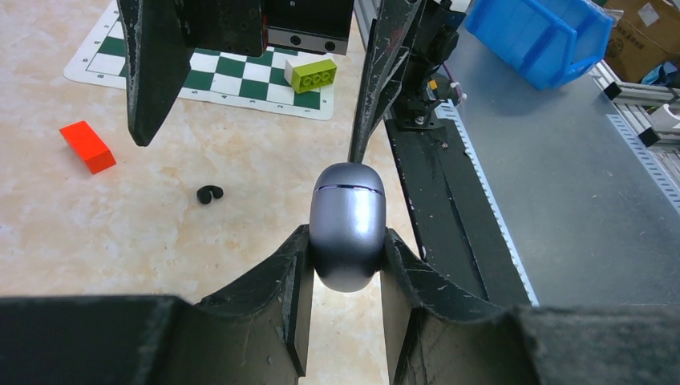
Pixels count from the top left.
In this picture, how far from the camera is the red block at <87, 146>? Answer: Roughly 34.8 cm.
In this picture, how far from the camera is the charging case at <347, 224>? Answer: Roughly 11.2 cm.
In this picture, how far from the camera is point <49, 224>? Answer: Roughly 32.2 cm.
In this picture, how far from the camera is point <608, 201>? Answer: Roughly 52.6 cm.
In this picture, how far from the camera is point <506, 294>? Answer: Roughly 39.3 cm.
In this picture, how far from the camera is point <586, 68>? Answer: Roughly 65.5 cm.
